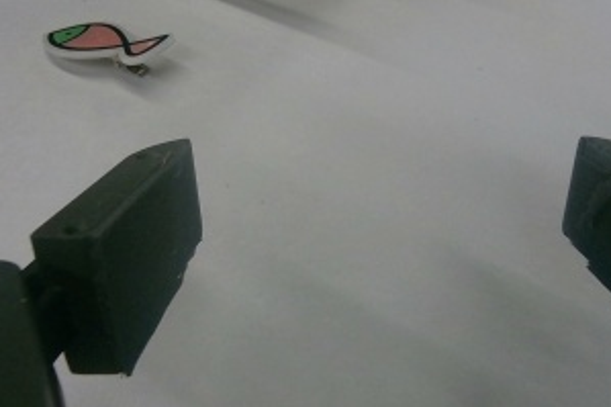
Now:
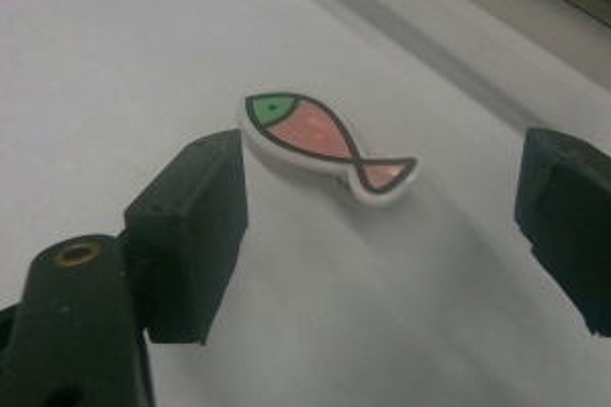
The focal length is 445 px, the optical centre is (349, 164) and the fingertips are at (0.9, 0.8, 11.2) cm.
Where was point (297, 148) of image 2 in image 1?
[82, 48]
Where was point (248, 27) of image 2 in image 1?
out of view
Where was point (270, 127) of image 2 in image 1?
[65, 43]
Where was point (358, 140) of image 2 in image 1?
[129, 35]
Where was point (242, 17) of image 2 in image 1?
out of view
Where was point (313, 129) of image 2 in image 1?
[97, 37]
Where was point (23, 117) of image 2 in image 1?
out of view
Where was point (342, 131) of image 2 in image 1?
[118, 34]
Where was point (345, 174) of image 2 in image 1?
[117, 54]
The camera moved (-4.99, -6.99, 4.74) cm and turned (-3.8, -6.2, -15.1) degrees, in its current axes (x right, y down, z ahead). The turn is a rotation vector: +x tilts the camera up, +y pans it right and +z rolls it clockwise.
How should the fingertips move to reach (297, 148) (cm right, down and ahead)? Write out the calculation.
In image 1: (82, 48)
Lens distortion: small
With the camera's turn undone = (82, 48) rotated by (3.8, 6.2, 15.1) degrees = (179, -35)
Disparity in y = -35 − 148 = -183 px
Pixels from centre = -35 − 164 = -199 px
Depth = (focal length × move down − pixels from centre × move ahead) / disparity = (445 × (-6.99) − (-199) × 4.74) / (-183) = (-3110.55 − (-943.26)) / (-183) = -2167.29 / (-183) = 11.8 cm
Right of the camera = (x − centre x) × depth / focal length = (297 − 349) × 11.8 / 445 = -1.4 cm
Down from the camera = (y − centre y) × depth / focal length = (148 − 164) × 11.8 / 445 = -0.4 cm
From the fingertips = (right, down, depth) − fingertips = (-1.4, -0.4, 11.8) − (0.9, 0.8, 11.2) = (-2.3, -1.2, 0.6) cm
Would the fingertips close on that exact spot? maybe
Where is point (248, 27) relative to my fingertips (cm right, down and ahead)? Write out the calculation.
In image 1: out of view, so can't triangulate
Depth ≈ 15.0 cm
Right of the camera = (x − centre x) × depth / focal length = (248 − 349) × 15.0 / 445 = -3.4 cm
Down from the camera = (y − centre y) × depth / focal length = (27 − 164) × 15.0 / 445 = -4.6 cm
From the fingertips = (right, down, depth) − fingertips = (-3.4, -4.6, 15.0) − (0.9, 0.8, 11.2) = (-4.3, -5.4, 3.8) cm
Would the fingertips close on that exact spot? no
